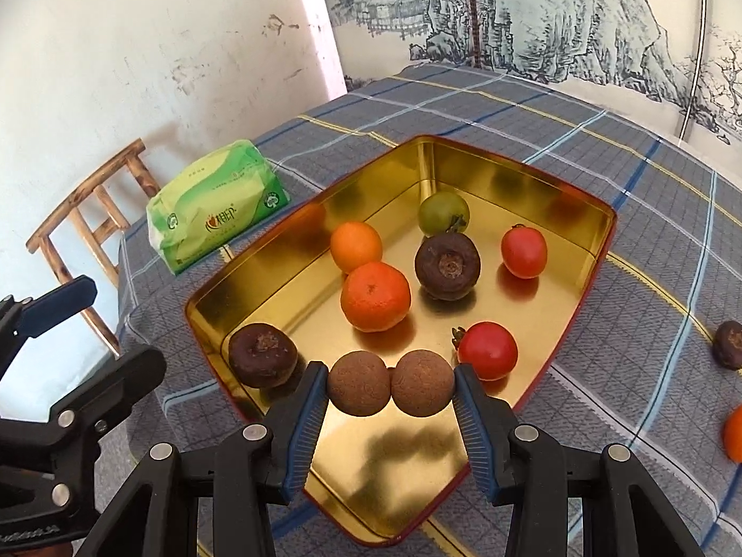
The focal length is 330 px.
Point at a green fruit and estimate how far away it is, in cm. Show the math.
Pixel: (443, 213)
Edge pixels: (418, 216), (468, 208)
Span in the image = sqrt((468 - 418)**2 + (216 - 208)**2) = 51 px
True span ~ 3.6 cm
Distance = focal length * true span / span in the image = 330 * 3.6 / 51 = 23.3 cm
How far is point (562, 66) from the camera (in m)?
0.50
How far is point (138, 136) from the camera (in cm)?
63.9
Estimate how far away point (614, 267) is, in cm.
20.4
